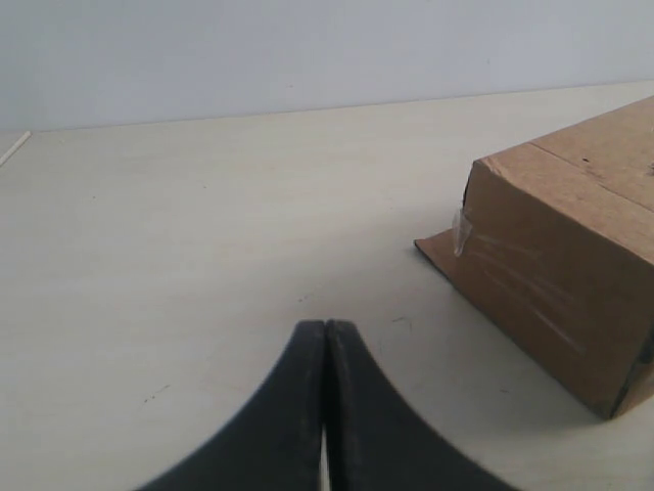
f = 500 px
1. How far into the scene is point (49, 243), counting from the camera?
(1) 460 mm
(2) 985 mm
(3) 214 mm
1
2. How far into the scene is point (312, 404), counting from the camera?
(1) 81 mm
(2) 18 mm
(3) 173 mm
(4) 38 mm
1
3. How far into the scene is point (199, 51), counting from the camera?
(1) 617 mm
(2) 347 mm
1
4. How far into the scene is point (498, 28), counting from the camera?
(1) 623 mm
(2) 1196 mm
1
